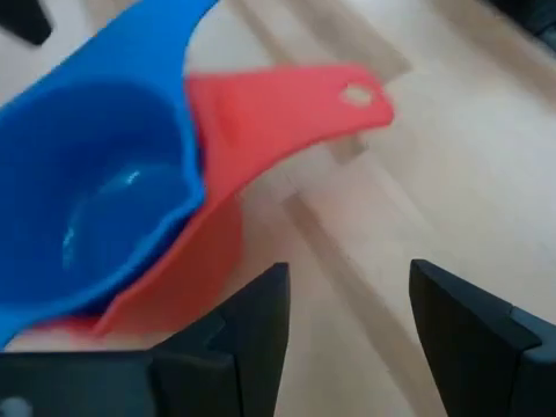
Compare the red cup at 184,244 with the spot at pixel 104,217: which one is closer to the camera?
The red cup at 184,244.
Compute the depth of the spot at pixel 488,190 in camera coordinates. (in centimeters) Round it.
~14 cm.
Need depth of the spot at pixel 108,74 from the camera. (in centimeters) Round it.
~12 cm.
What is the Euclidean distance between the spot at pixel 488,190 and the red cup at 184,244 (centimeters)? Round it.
~12 cm.
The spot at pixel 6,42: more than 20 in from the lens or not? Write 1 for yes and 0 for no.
0
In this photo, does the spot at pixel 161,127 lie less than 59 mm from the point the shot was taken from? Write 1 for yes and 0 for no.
0
